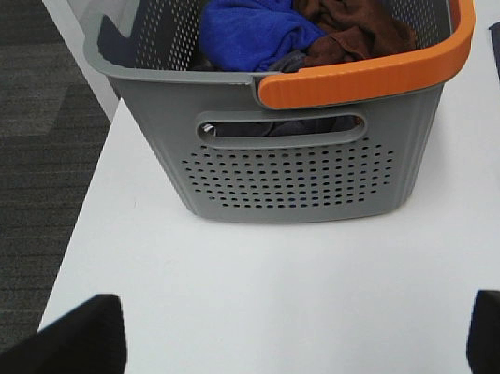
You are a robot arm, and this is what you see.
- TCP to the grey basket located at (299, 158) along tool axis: 9.3 in
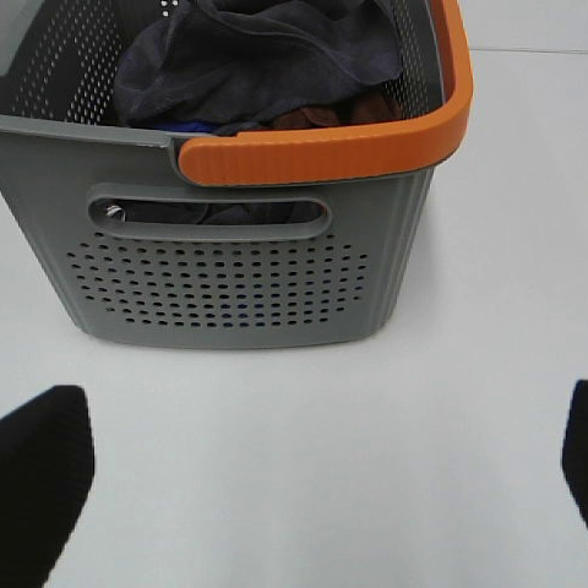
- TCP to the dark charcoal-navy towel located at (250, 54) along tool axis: 13.6 in
